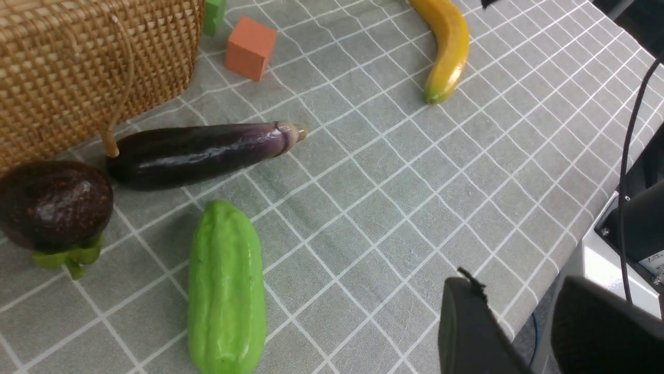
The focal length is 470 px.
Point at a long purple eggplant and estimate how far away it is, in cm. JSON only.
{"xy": [171, 157], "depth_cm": 32.8}
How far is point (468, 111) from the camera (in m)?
0.53
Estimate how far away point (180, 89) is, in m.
0.38
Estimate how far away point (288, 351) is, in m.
0.33
